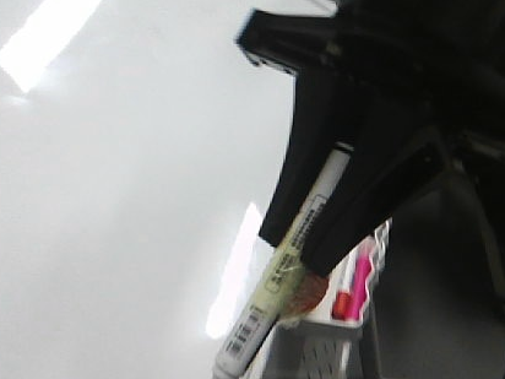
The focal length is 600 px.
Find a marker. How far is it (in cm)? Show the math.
Location: (283, 272)
Edges: (261, 278), (292, 295)
Apparent size = √((292 - 261)² + (295 - 278)²) = 35 px
Actual size ≈ 1.4 cm
Distance = focal length · actual size / apparent size = 600 · 1.4 / 35 = 24.0 cm
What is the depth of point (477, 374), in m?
1.281
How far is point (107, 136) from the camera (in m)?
0.459
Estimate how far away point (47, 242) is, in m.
0.387
